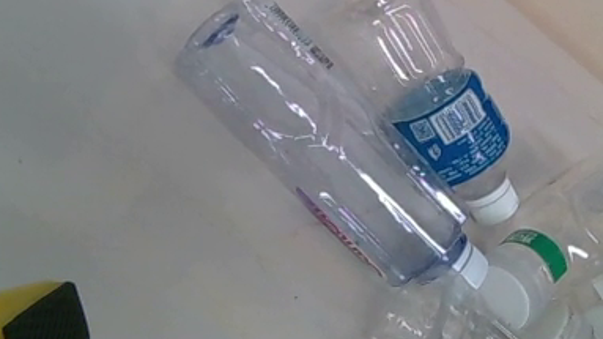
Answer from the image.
In this wrist-cam shot, is the blue-labelled bottle @ (451, 120) on the left or the right side of the fingers?
Answer:
right
Measured only along the gripper's pointing direction, how far away from the fingertips is the blue-labelled bottle @ (451, 120) in centimeters? Just the number.
Answer:
22.6
